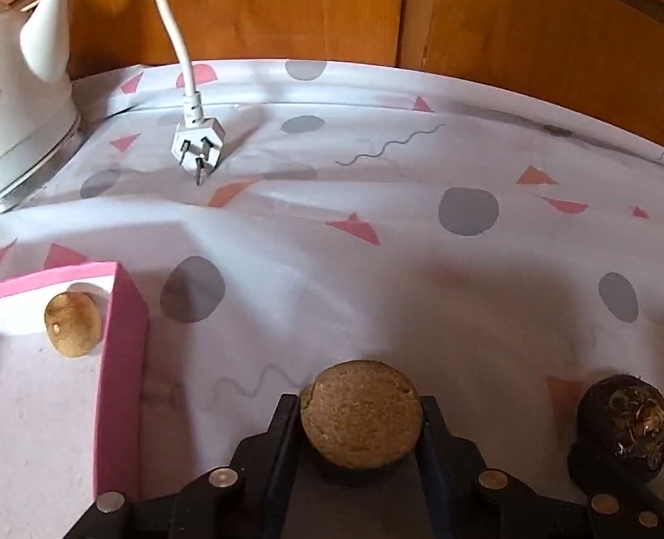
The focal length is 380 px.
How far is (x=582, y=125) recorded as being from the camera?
0.265m

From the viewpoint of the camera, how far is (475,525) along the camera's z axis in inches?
2.40

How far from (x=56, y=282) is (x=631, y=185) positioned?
371 mm

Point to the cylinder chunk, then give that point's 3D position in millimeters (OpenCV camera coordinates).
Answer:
[359, 421], at (7, 40, 96)

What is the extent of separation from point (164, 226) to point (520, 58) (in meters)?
0.295

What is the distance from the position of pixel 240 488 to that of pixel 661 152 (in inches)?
16.11

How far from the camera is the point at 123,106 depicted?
28.4 centimetres

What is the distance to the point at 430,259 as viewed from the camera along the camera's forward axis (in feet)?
0.557

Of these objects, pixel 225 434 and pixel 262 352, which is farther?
pixel 262 352

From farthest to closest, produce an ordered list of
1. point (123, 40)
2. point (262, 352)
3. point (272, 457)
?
point (123, 40)
point (262, 352)
point (272, 457)

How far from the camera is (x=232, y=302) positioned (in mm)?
149

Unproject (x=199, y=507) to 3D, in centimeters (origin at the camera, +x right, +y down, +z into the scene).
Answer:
(-2.8, 4.7, 6.4)

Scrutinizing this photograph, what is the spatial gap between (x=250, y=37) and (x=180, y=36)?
13.0 centimetres

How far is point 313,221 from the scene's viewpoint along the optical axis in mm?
176

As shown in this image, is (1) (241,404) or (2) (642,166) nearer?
(1) (241,404)

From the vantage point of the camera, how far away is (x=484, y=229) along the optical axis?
0.179m

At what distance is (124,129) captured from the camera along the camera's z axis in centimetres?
26.6

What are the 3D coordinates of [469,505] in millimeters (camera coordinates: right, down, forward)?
(29, 50, 66)

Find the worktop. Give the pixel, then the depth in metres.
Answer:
(421, 258), 0.170 metres

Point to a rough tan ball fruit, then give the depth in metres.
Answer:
(72, 323), 0.118 metres
